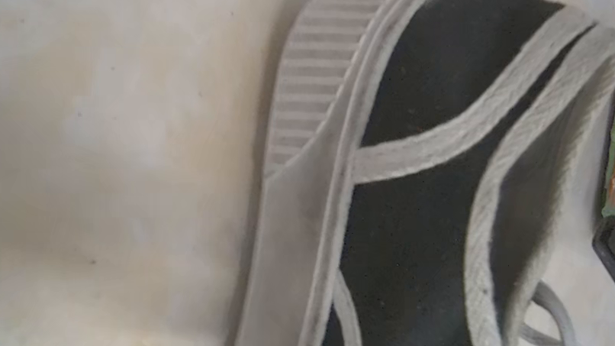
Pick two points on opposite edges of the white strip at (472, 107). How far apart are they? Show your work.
Real size ≈ 7.2 cm
Edge pixels: (365, 182), (592, 25)
Size in pixels = √((592 - 365)² + (182 - 25)²) = 276 px
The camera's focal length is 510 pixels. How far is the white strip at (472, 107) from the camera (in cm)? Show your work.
Distance = focal length · real size / size in pixels = 510 · 7.2 / 276 = 13.3 cm
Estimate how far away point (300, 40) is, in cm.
14.3
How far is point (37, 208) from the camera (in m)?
0.12
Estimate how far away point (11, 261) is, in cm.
11.4
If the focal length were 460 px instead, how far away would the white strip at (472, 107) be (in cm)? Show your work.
Distance = focal length · real size / size in pixels = 460 · 7.2 / 276 = 12.0 cm
